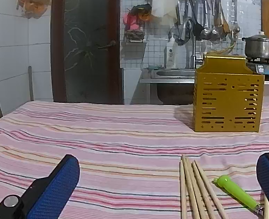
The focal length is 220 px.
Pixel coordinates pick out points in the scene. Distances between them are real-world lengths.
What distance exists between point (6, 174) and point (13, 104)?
152.3 cm

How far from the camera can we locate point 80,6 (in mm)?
1659

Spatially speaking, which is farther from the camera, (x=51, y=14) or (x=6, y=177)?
(x=51, y=14)

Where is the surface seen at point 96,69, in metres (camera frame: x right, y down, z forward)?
(-0.330, -0.332, 1.802)

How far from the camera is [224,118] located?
0.439 metres

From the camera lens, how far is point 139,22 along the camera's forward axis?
1.608m

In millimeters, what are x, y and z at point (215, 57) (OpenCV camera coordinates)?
(191, -122, 477)

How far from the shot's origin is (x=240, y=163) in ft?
1.023

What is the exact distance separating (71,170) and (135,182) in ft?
0.653

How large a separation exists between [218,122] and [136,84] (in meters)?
1.367

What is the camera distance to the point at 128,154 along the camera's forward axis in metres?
0.364

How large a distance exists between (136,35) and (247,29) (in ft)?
3.136

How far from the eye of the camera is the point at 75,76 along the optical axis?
183.8cm

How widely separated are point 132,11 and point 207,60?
1276 mm

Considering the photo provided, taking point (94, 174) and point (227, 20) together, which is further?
point (227, 20)

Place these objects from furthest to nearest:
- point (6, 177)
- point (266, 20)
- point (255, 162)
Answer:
point (266, 20) > point (255, 162) > point (6, 177)

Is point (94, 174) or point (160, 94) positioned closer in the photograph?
point (94, 174)

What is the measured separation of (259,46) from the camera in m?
1.243

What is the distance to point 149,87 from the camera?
1.243 m

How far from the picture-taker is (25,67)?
175.0 centimetres

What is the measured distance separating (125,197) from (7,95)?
1598 mm

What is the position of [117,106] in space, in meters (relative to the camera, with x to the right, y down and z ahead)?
(-0.050, -0.009, 0.636)

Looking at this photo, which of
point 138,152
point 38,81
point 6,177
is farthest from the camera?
point 38,81
